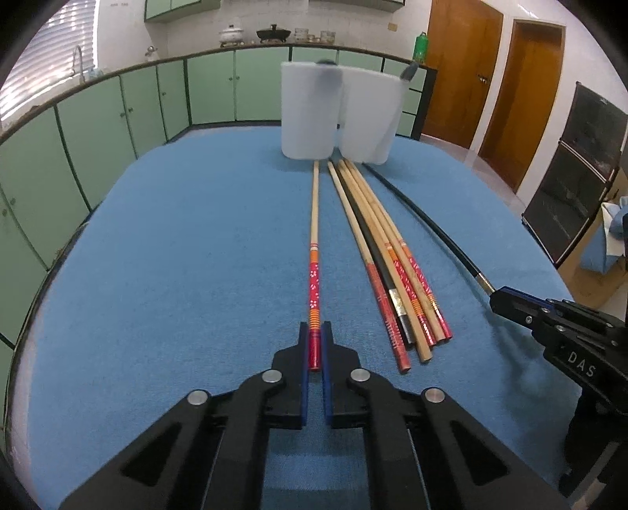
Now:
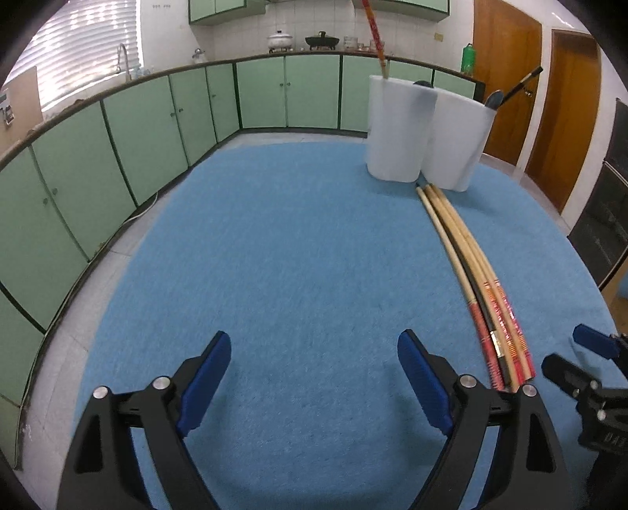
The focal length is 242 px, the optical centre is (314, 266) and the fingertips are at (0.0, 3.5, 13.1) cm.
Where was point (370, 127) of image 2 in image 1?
[282, 110]
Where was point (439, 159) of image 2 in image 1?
[352, 134]
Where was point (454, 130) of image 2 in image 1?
[364, 104]
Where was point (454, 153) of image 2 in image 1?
[368, 127]
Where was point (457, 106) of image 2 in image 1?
[366, 82]
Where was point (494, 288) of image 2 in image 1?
[398, 248]
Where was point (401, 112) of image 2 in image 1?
[306, 92]
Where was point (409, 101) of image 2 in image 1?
[313, 80]
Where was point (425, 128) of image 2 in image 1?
[333, 105]
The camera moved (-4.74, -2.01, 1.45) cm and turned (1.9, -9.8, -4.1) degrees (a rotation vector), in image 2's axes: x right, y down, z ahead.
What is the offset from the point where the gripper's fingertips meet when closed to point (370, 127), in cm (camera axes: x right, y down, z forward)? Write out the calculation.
In image 1: (282, 110)
Lens distortion: too large to triangulate
Depth by eye ≈ 23.1 cm
Right of the camera ≈ 6.2 cm
Down from the camera ≈ -15.6 cm
From the fingertips = (right, down, depth) - fingertips = (6.2, -15.6, 23.1) - (0.0, 3.5, 13.1) = (6.2, -19.1, 10.0) cm
Between the fingers? no
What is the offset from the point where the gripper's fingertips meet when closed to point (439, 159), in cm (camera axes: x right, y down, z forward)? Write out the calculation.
In image 1: (352, 134)
Lens distortion: too large to triangulate
Depth by eye ≈ 23.7 cm
Right of the camera ≈ 14.9 cm
Down from the camera ≈ -12.8 cm
From the fingertips = (right, down, depth) - fingertips = (14.9, -12.8, 23.7) - (0.0, 3.5, 13.1) = (14.9, -16.3, 10.6) cm
Between the fingers? no
